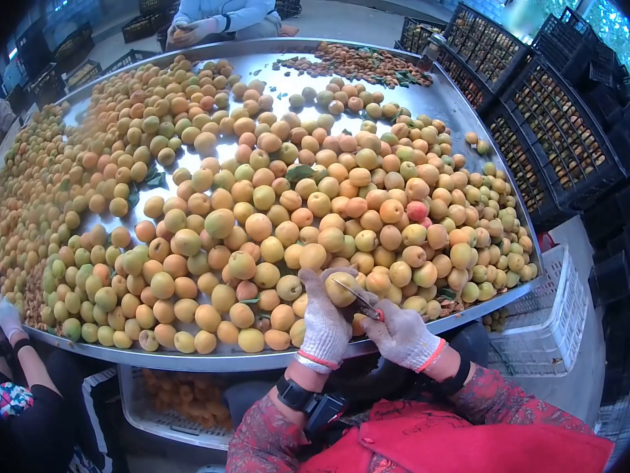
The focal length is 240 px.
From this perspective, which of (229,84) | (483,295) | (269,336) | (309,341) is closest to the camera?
(309,341)

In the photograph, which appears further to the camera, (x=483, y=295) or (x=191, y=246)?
(x=483, y=295)

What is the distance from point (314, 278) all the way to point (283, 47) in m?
0.900

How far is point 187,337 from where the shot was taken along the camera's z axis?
0.343 metres

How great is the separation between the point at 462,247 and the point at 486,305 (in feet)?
0.558

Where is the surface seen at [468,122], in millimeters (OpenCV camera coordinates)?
(605, -452, 738)

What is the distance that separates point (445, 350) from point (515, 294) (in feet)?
1.230

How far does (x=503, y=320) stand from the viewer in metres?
0.881

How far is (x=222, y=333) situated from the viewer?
36.5 cm

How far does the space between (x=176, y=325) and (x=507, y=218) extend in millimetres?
841

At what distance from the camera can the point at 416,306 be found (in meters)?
0.407

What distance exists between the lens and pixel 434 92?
0.805m

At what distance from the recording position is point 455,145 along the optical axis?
67.8cm

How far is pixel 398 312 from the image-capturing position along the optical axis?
303 millimetres

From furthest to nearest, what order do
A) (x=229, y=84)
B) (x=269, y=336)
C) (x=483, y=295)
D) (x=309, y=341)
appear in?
1. (x=229, y=84)
2. (x=483, y=295)
3. (x=269, y=336)
4. (x=309, y=341)

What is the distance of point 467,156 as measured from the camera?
66.1cm

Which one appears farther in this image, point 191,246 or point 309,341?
point 191,246

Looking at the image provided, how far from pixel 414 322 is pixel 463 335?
0.220 m

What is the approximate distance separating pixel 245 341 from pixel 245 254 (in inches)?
5.71

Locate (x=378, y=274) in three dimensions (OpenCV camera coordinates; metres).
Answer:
(0.106, 0.064, 0.397)

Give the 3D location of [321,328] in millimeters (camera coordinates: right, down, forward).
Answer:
(7, 117, 294)

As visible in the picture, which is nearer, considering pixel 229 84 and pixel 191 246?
pixel 191 246

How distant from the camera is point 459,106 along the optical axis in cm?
75.9
